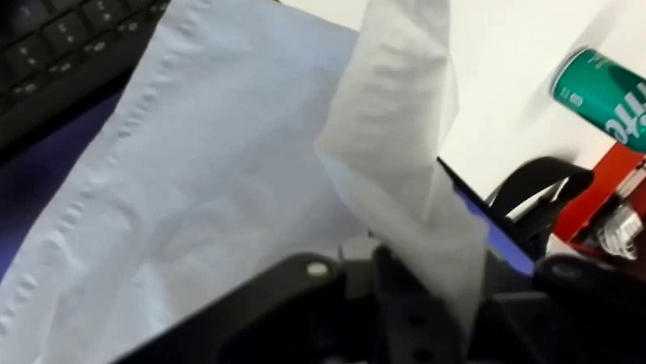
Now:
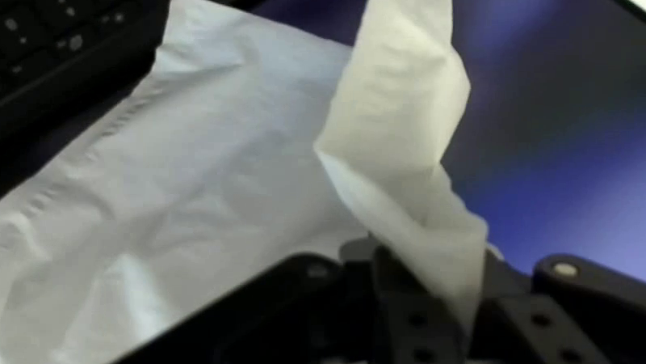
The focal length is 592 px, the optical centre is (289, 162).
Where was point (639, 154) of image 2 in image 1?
hidden
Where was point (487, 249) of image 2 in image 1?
on the gripper
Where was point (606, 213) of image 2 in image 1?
hidden
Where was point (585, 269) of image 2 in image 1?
on the gripper
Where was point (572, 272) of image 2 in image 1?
on the gripper
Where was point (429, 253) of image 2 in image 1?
on the gripper
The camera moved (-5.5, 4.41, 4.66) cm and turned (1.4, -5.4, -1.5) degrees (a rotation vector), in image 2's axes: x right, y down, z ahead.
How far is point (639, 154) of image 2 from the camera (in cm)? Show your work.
Same point in image 1: hidden, so can't triangulate
Depth by eye ~ 19.6 cm
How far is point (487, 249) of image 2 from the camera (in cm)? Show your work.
Same point in image 1: it moves with the camera, so can't triangulate
Depth by eye ~ 13.1 cm
